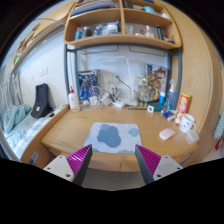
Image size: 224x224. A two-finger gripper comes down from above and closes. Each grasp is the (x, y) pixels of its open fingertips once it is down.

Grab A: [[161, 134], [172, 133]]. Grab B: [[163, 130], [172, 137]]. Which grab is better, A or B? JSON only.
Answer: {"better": "B", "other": "too_narrow"}

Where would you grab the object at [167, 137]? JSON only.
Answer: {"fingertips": [[162, 130], [172, 138]]}

